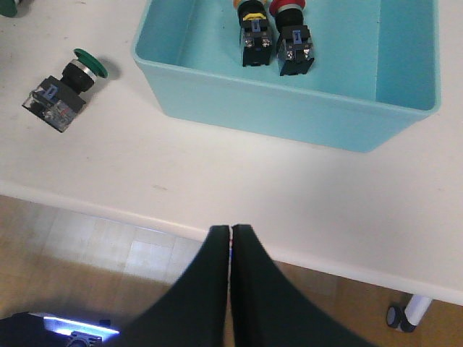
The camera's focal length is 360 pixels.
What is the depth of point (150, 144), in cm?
37.8
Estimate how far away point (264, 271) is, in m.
0.084
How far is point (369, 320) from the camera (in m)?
1.079
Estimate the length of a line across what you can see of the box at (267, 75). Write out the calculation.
Physical size ≈ 23.7 cm
Opposite edges: (145, 75), (438, 75)
Size in pixels = 438 − 145 = 293 px
